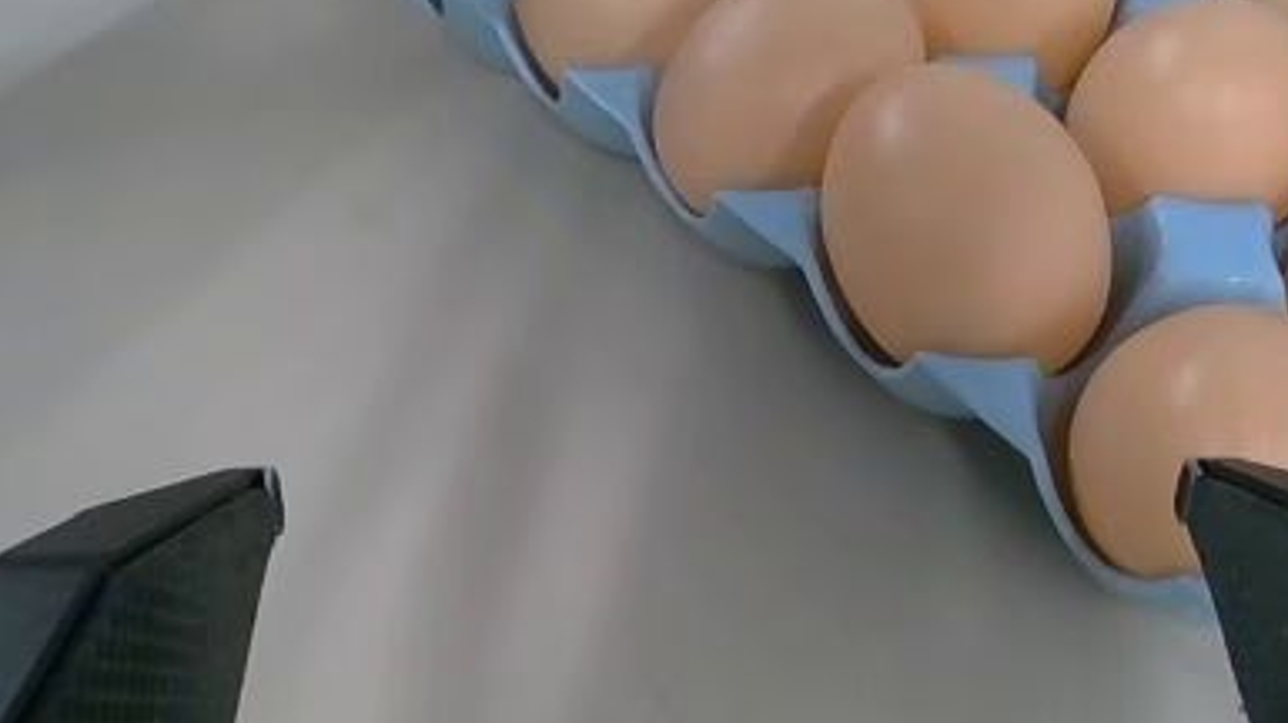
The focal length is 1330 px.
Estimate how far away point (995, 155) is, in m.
0.192
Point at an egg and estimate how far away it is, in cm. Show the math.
Location: (968, 239)
Edges: (820, 205), (1104, 224)
Apparent size = √((1104 - 820)² + (224 - 205)²) = 285 px
Physical size ≈ 4.1 cm
Distance from the camera = focal length × physical size / apparent size = 1330 × 4.1 / 285 = 19.1 cm
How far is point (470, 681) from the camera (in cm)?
19.9
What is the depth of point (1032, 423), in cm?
17.7
